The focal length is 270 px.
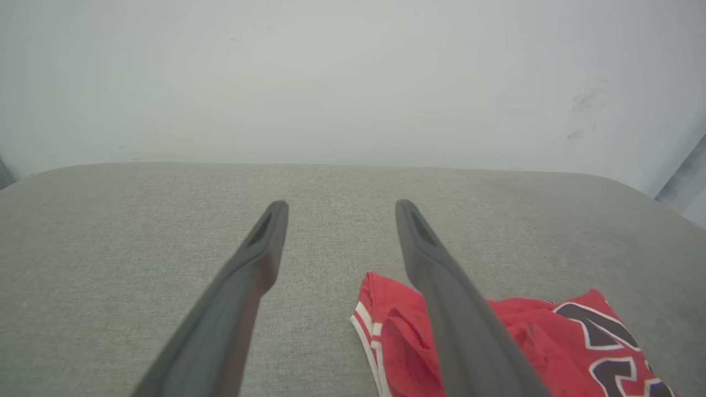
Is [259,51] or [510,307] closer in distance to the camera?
[510,307]

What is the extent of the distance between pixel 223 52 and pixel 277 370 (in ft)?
1.791

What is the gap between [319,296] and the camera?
23.7cm

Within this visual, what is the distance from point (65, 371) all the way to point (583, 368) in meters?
0.347

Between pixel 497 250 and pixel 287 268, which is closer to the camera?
pixel 287 268

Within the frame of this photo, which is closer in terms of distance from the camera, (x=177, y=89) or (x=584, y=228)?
(x=584, y=228)

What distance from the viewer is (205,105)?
1.815 feet

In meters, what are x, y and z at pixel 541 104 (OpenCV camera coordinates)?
(0.464, -0.232, 0.646)

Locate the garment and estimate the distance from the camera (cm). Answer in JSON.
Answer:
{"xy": [558, 342], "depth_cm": 18.3}

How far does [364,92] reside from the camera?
578 mm

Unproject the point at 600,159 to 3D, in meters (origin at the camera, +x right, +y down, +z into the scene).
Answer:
(0.727, -0.113, 0.764)

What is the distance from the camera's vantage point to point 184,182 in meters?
0.369

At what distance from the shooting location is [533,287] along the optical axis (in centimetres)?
26.6

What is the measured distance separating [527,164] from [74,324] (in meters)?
0.904

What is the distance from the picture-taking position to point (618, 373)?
0.176 metres

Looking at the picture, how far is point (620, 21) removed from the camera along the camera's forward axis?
553 millimetres

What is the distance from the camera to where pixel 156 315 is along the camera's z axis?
0.681 ft

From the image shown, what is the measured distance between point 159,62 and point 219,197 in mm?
368
